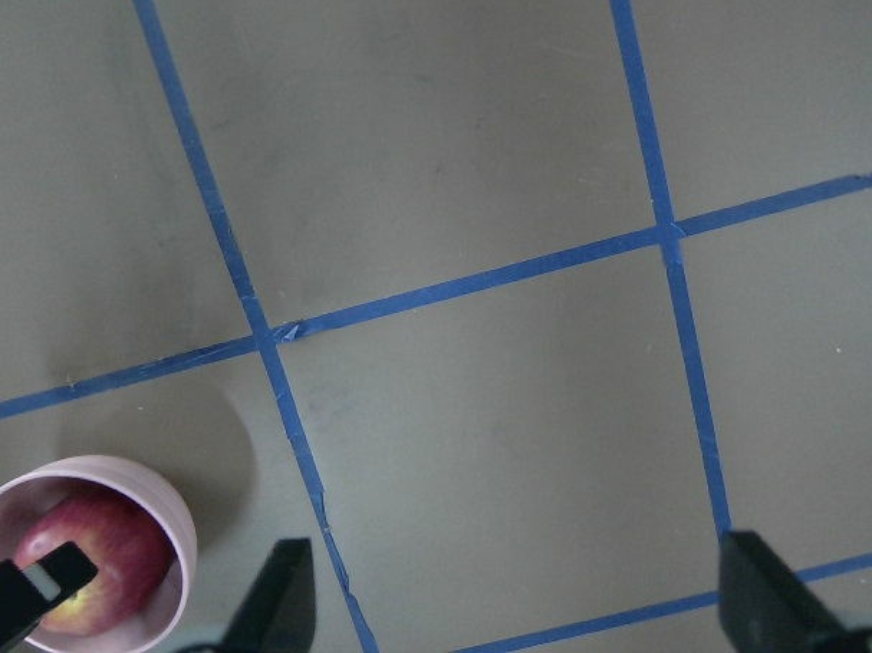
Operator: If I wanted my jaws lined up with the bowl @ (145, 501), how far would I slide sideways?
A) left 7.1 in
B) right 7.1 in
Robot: A
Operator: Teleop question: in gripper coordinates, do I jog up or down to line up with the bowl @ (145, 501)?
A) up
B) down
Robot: B
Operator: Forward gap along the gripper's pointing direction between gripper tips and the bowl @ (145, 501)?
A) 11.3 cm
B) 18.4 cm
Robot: B
